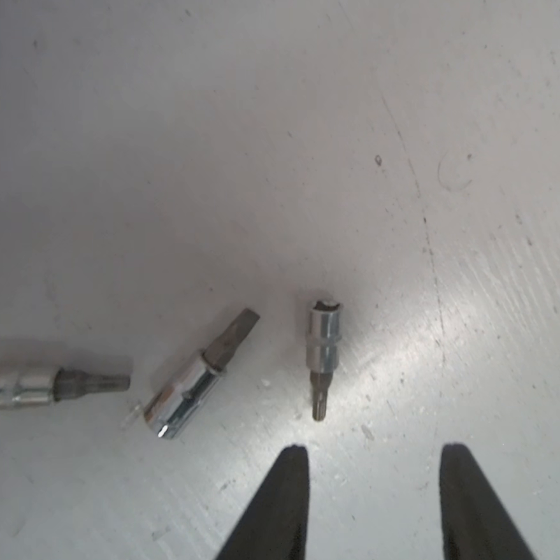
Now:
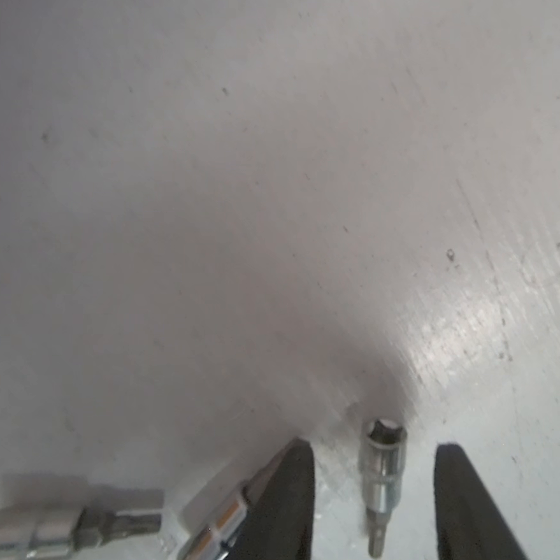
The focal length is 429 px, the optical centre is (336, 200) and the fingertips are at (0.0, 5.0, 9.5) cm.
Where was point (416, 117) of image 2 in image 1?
[348, 44]
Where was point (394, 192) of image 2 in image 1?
[330, 106]
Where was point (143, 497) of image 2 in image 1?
[114, 361]
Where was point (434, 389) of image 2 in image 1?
[366, 277]
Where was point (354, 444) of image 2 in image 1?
[299, 321]
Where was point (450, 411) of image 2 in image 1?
[381, 297]
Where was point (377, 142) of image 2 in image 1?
[315, 63]
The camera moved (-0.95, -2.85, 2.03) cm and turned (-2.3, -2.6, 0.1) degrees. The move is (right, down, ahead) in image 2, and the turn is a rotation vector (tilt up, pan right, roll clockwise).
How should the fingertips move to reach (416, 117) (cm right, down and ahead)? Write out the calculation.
In image 1: (348, 44)
Lens distortion: small
With the camera's turn undone = (348, 44) rotated by (2.3, 2.6, -0.1) degrees = (368, 24)
Disparity in y = 24 − 117 = -93 px
Pixels from centre = 24 − 200 = -176 px
Depth = (focal length × move down − pixels from centre × move ahead) ÷ disparity = (429 × (-2.85) − (-176) × 2.03) ÷ (-93) = (-1222.65 − (-357.28)) ÷ (-93) = -865.37 ÷ (-93) = 9.3 cm
Right of the camera = (x − centre x) × depth ÷ focal length = (416 − 336) × 9.3 ÷ 429 = 1.7 cm
Down from the camera = (y − centre y) × depth ÷ focal length = (117 − 200) × 9.3 ÷ 429 = -1.8 cm
From the fingertips = (right, down, depth) − fingertips = (1.7, -1.8, 9.3) − (0.0, 5.0, 9.5) = (1.7, -6.8, -0.2) cm
Would the fingertips close on that exact spot? no
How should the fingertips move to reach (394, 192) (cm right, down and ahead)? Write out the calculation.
In image 1: (330, 106)
Lens distortion: small
With the camera's turn undone = (330, 106) rotated by (2.3, 2.6, -0.1) degrees = (349, 88)
Disparity in y = 88 − 192 = -104 px
Pixels from centre = 88 − 200 = -112 px
Depth = (focal length × move down − pixels from centre × move ahead) ÷ disparity = (429 × (-2.85) − (-112) × 2.03) ÷ (-104) = (-1222.65 − (-227.36)) ÷ (-104) = -995.29 ÷ (-104) = 9.6 cm
Right of the camera = (x − centre x) × depth ÷ focal length = (394 − 336) × 9.6 ÷ 429 = 1.3 cm
Down from the camera = (y − centre y) × depth ÷ focal length = (192 − 200) × 9.6 ÷ 429 = -0.2 cm
From the fingertips = (right, down, depth) − fingertips = (1.3, -0.2, 9.6) − (0.0, 5.0, 9.5) = (1.3, -5.2, 0.1) cm
Would the fingertips close on that exact spot? no
